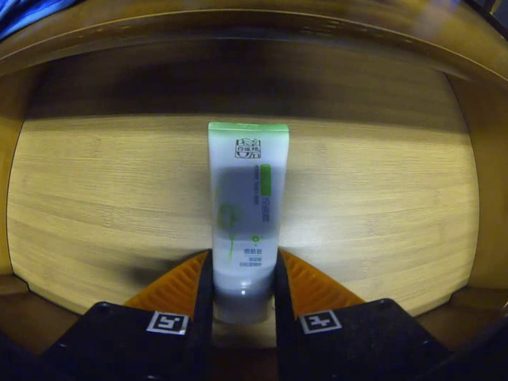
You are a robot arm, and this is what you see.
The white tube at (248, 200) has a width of 3.3 cm.
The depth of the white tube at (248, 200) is 11.1 cm.
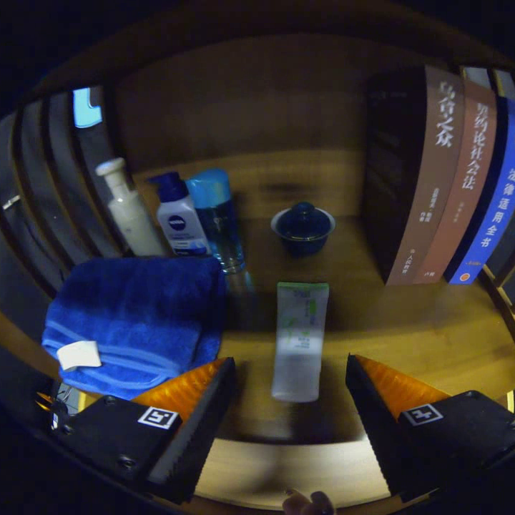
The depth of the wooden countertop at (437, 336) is 19.2 cm.
